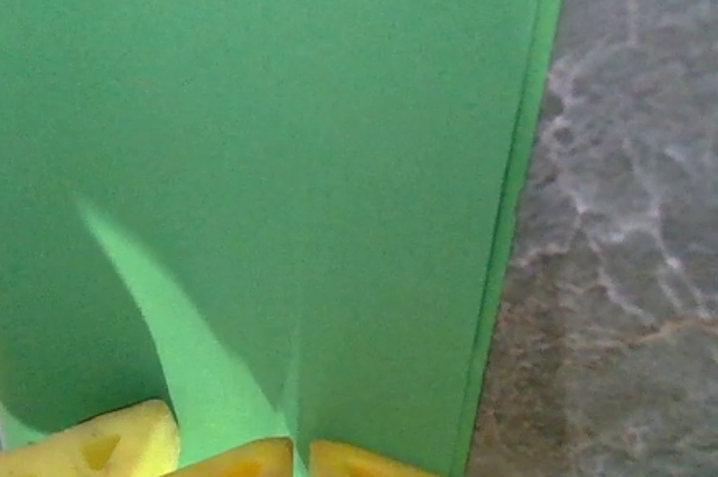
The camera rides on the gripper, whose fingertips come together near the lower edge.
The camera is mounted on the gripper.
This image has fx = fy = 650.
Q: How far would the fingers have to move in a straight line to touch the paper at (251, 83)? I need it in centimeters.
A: 5.5
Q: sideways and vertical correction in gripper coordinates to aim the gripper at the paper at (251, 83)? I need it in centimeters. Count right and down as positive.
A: (-0.7, -5.5)
